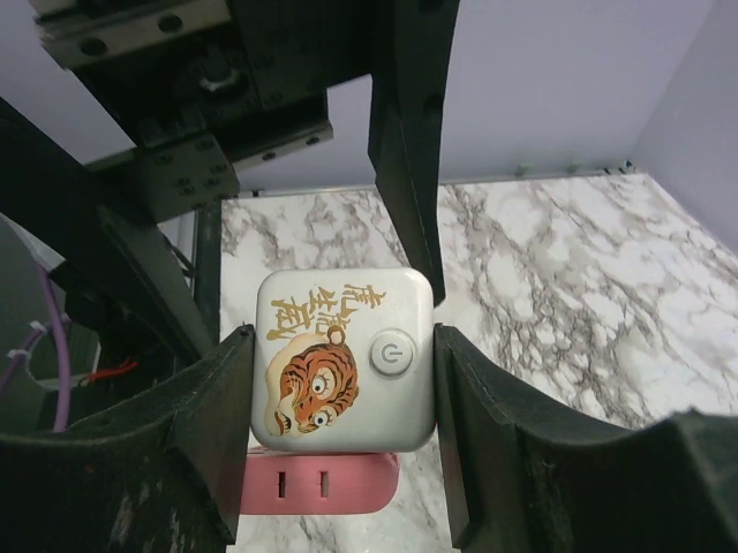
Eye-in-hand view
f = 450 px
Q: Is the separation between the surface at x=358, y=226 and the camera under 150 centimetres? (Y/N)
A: Y
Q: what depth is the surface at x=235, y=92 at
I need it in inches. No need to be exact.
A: Estimated at 6 inches.
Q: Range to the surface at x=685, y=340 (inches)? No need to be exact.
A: It's about 21 inches away.
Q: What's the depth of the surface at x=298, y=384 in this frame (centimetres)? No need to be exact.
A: About 14 centimetres from the camera.
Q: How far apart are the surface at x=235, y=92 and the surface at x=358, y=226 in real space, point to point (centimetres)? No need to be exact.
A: It's about 47 centimetres.
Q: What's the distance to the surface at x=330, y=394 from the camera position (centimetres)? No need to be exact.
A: 13 centimetres, roughly.
